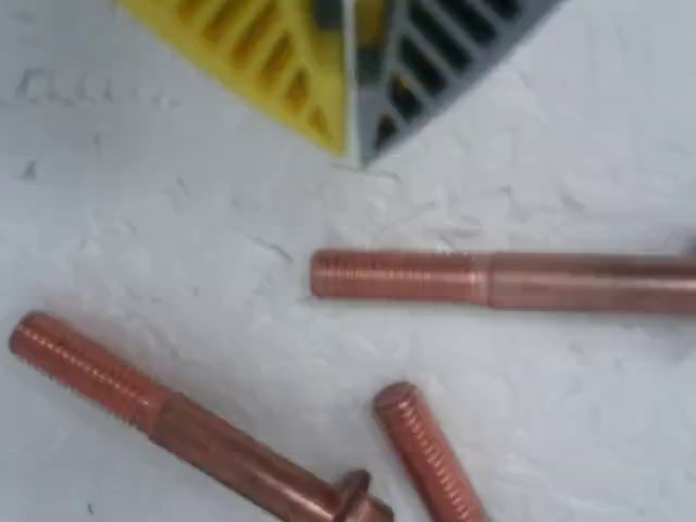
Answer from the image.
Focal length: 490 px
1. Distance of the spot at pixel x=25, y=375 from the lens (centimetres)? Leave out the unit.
15.9
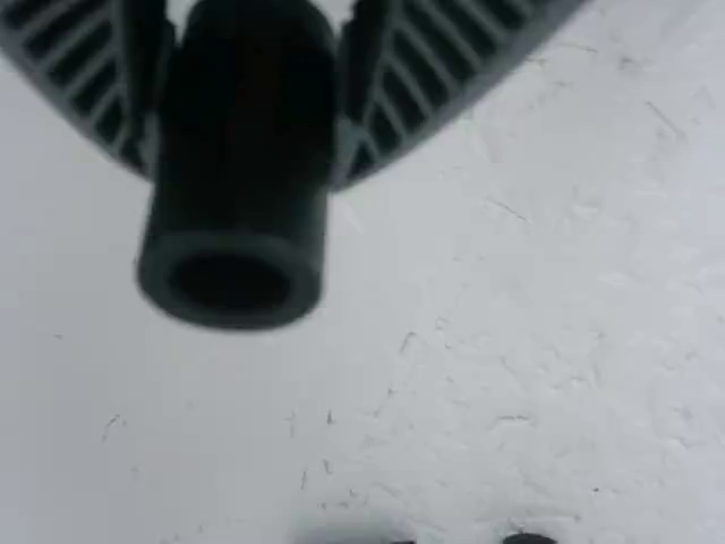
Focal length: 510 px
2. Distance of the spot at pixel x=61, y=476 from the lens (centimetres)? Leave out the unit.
25.9
